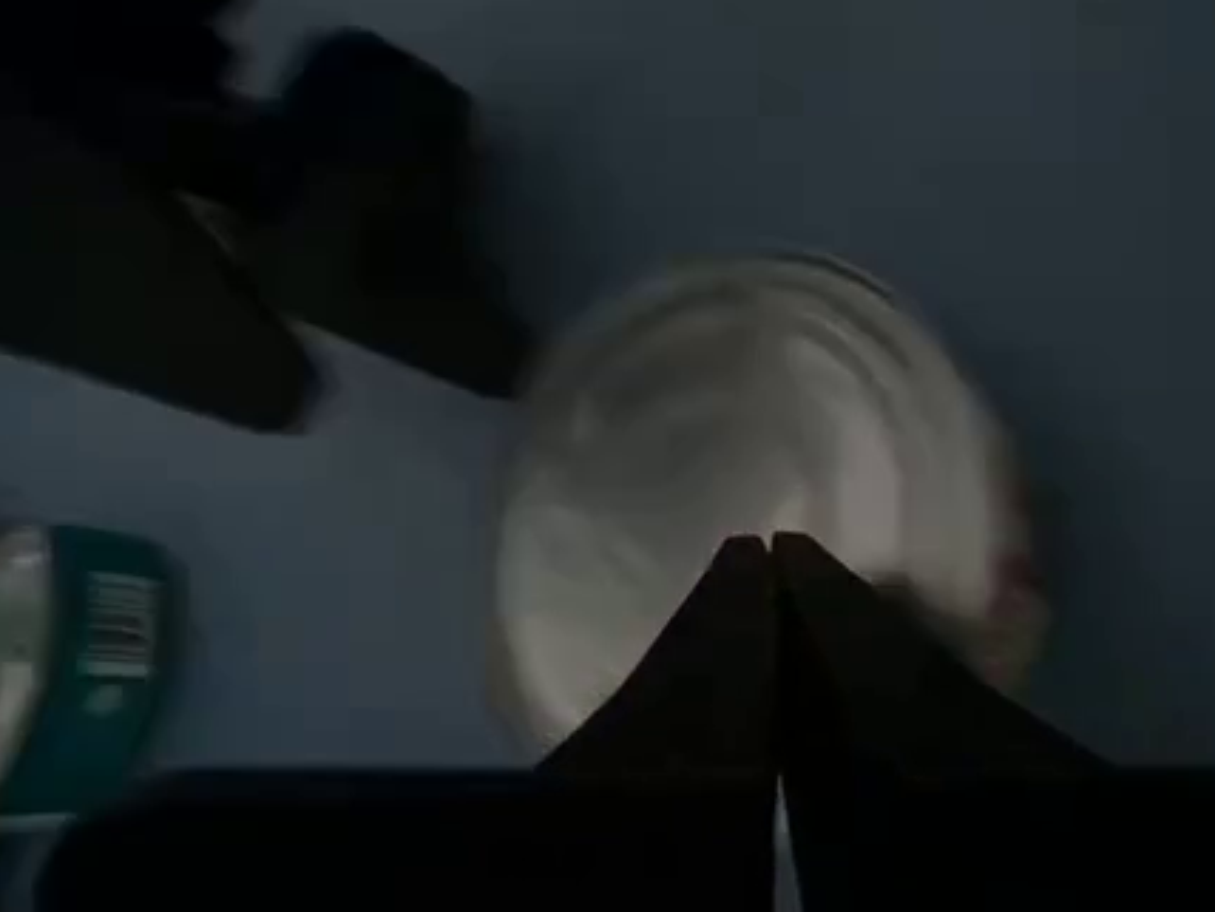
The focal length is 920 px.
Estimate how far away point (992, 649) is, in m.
0.110
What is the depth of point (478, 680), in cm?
19.5
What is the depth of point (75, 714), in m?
0.237
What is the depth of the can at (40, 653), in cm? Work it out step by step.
True size: about 7.8 cm
Endpoints: (25, 828), (52, 528)
Apparent size = sqrt((52 - 25)^2 + (828 - 528)^2) = 301 px
Distance = focal length * true size / apparent size = 920 * 7.8 / 301 = 23.8 cm
